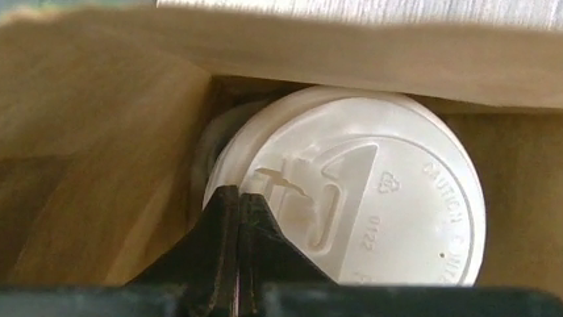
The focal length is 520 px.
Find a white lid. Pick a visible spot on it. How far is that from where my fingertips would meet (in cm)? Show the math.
Where the fingertips would meet: at (238, 206), depth ≈ 14.9 cm
White lid: at (367, 180), depth ≈ 15.6 cm
Forward = object depth − fingertip depth = 15.6 − 14.9 = 0.7 cm
Right of the fingertips ≈ 3.9 cm
Down from the fingertips ≈ -0.7 cm
Distance = √(forward² + right² + down²) = √(0.7² + 3.9² + (-0.7)²) = 4.0 cm
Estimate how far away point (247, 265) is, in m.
0.092
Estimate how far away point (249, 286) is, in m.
0.082
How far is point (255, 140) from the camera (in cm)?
15.3
